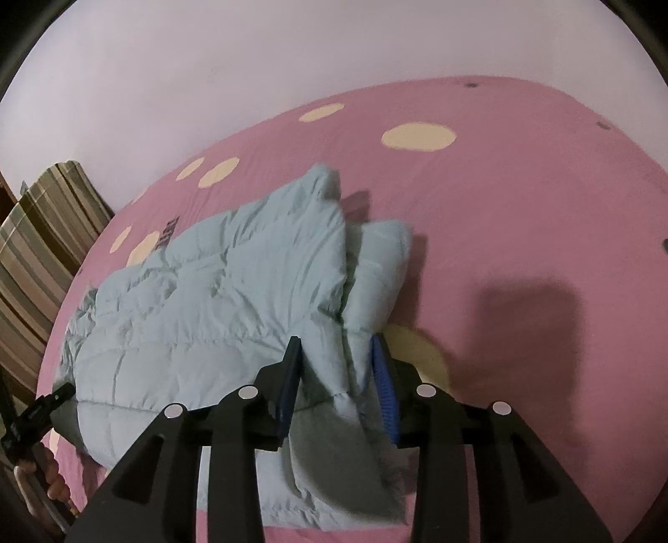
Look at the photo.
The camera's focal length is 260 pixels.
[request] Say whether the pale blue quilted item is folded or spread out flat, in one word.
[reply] Folded
[request] How far away from the viewer does pixel (254, 198) sit?
[reply] 11.8 in
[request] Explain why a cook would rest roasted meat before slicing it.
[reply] Resting helps the meat keep more of its juices when it is cut.
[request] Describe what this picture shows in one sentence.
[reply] A pale blue quilted garment lies on a pink surface with cream spots, with black gripper fingers in front of it and a hand holding a black device at the left edge.
[request] Let me know the depth of pixel (541, 290).
[reply] 5.0 in
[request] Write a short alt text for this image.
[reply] Black gripper jaws reach toward a puffy light blue garment on a pink spotted cover.
[request] I'd like the distance from the camera to the jacket at (217, 300).
[reply] 7.1 in
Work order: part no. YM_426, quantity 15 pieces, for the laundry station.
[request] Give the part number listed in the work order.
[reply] YM_426
